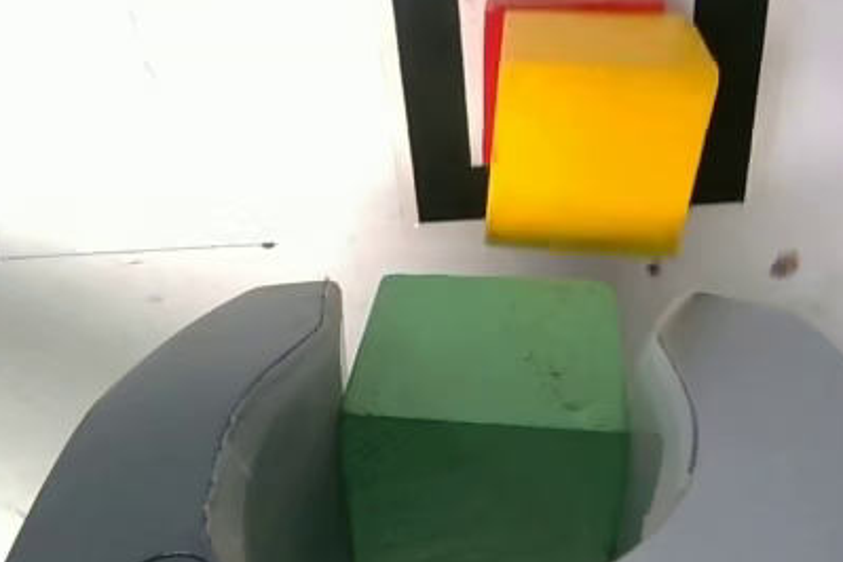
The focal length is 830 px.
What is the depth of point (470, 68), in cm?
23.6
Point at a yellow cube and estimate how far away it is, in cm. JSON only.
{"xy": [607, 96], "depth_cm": 15.3}
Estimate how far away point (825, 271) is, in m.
0.252
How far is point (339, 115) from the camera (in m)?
0.251
